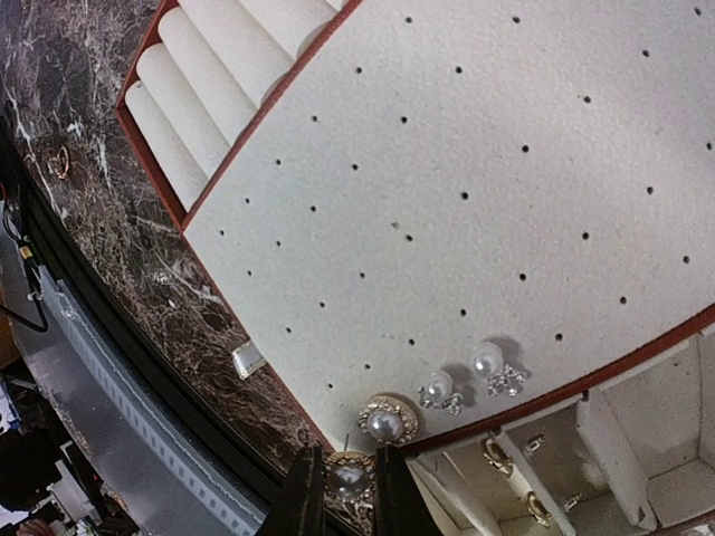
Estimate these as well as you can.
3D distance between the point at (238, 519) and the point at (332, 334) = 21 cm.
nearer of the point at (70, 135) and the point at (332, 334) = The point at (332, 334).
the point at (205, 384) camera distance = 18 cm.
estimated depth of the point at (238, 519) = 21 cm.
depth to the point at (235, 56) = 9 cm.
